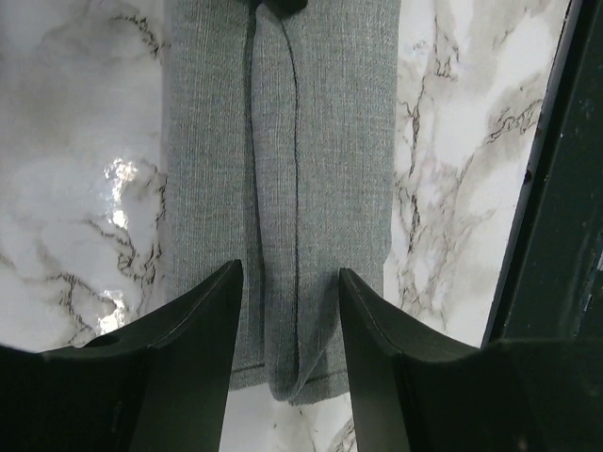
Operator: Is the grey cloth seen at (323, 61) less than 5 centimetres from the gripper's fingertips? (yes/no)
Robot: No
